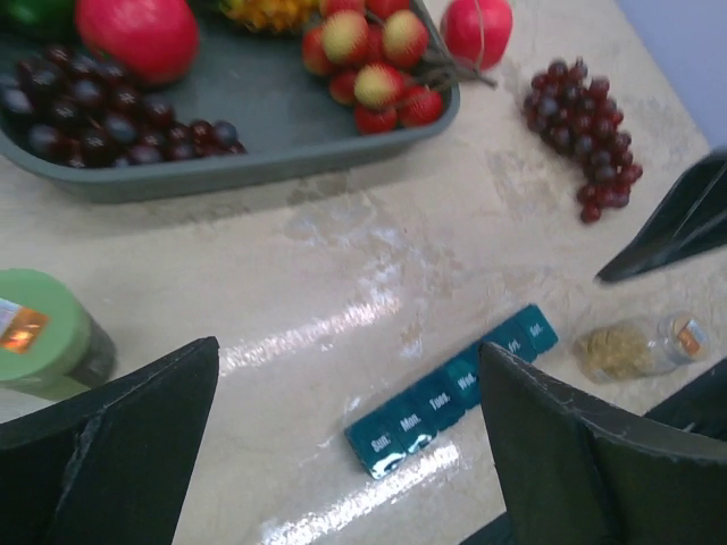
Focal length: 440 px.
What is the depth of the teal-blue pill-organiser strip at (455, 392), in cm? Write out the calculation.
True span ~ 3.6 cm
Endpoints: (438, 368), (466, 408)
Span in pixels = sqrt((466 - 438)**2 + (408 - 368)**2) = 49 px
Distance = focal length * true span / span in pixels = 440 * 3.6 / 49 = 32.3 cm
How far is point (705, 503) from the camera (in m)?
0.051
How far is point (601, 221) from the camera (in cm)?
48.5
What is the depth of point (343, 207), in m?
0.383
